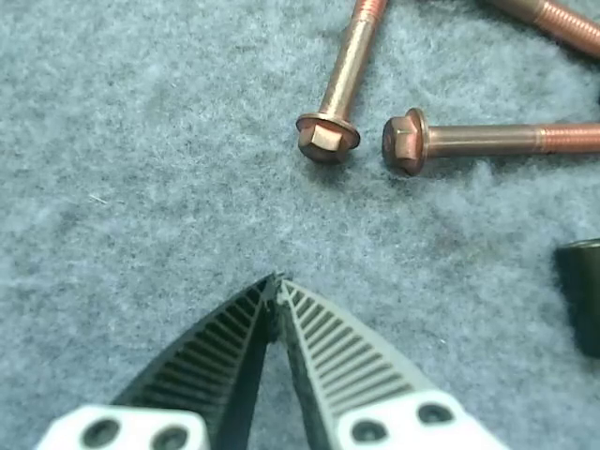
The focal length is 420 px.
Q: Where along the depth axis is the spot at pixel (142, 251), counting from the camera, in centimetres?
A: Somewhere near 13.7 cm.
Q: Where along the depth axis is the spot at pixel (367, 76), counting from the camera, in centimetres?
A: Somewhere near 14.2 cm.
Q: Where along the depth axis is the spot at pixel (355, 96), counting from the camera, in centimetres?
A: Somewhere near 14.1 cm.
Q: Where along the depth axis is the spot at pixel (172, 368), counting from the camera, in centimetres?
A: Somewhere near 9.0 cm.
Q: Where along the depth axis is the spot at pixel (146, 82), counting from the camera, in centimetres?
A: Somewhere near 14.2 cm.
